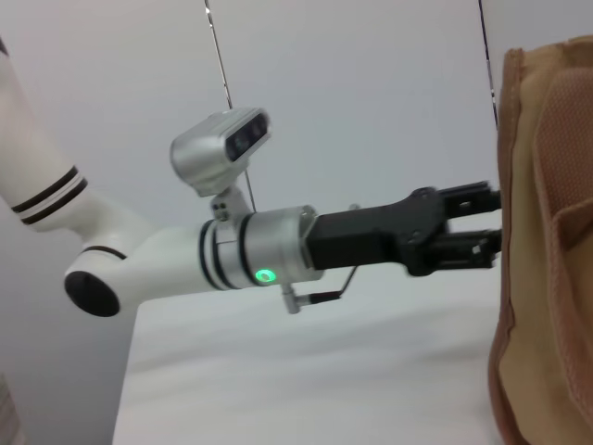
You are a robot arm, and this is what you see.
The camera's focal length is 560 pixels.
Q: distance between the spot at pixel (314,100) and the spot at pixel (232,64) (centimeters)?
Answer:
12.6 cm.
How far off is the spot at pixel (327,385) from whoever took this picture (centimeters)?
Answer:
43.5 cm.
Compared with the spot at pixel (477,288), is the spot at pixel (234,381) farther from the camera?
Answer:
No.
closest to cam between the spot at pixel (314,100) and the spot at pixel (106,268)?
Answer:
The spot at pixel (106,268).
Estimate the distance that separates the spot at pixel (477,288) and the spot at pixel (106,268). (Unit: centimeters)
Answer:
35.5 cm.
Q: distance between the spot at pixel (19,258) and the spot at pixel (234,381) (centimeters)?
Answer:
44.6 cm.
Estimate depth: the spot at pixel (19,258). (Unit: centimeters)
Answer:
76.9 cm.
